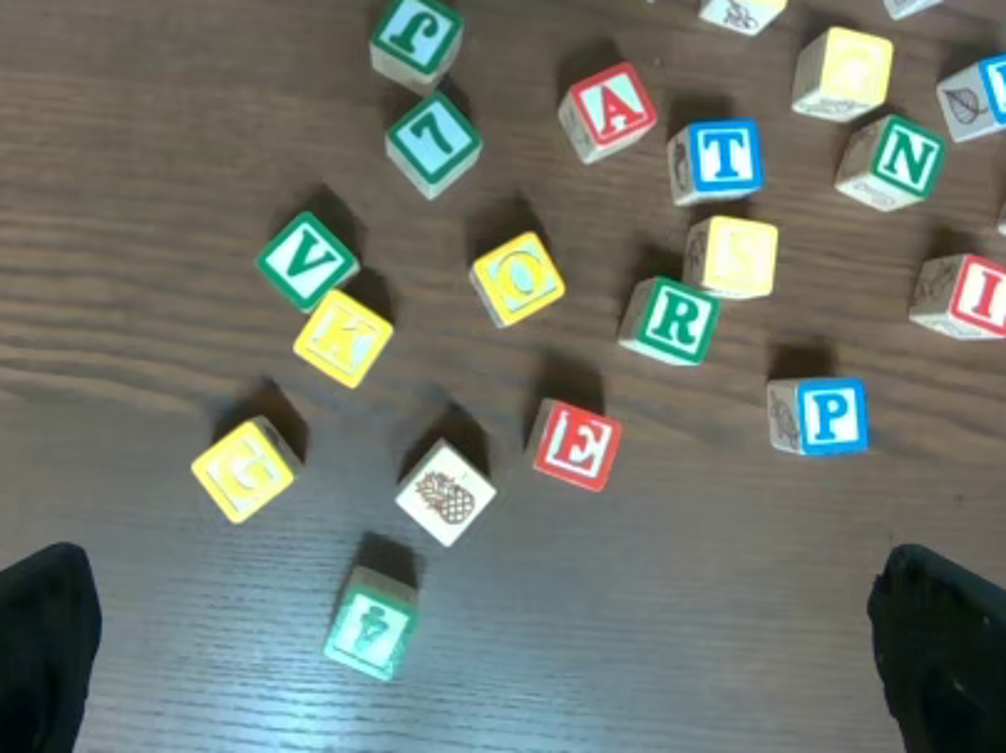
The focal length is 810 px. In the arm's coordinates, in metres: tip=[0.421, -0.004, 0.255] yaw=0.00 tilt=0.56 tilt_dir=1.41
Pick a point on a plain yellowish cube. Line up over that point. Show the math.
Plain yellowish cube: pixel (341, 341)
Where the gripper would land: (413, 439)
Gap right in the image ≈ -0.030 m
Gap up in the image ≈ 0.041 m
Image right, in the arm's axes = (cos(yaw), sin(yaw)) = (cos(0.00), sin(0.00)) = (1.000, 0.000)
Image up, in the arm's axes = (-sin(yaw), cos(yaw)) = (0.000, 1.000)
Move = gap right × image right + gap up × image up = -0.030 × (1.000, 0.000) + 0.041 × (0.000, 1.000) = (-0.030, 0.041) m
Target = tip + move = (0.421, -0.004) + (-0.030, 0.041) = (0.391, 0.037) m
Distance to move = √((-0.030)² + 0.041²) = 0.051 m
Lined up before the move (within 0.02 m)? 0.051 ≥ 0.02, so no
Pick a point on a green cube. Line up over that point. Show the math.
Green cube: pixel (674, 314)
Where the gripper would land: (413, 439)
Gap right in the image ≈ 0.107 m
Gap up in the image ≈ 0.054 m
Image right, in the arm's axes = (cos(yaw), sin(yaw)) = (cos(0.00), sin(0.00)) = (1.000, 0.000)
Image up, in the arm's axes = (-sin(yaw), cos(yaw)) = (0.000, 1.000)
Move = gap right × image right + gap up × image up = 0.107 × (1.000, 0.000) + 0.054 × (0.000, 1.000) = (0.107, 0.054) m
Target = tip + move = (0.421, -0.004) + (0.107, 0.054) = (0.528, 0.050) m
Distance to move = √(0.107² + 0.054²) = 0.120 m
Lined up before the move (within 0.02 m)? 0.120 ≥ 0.02, so no
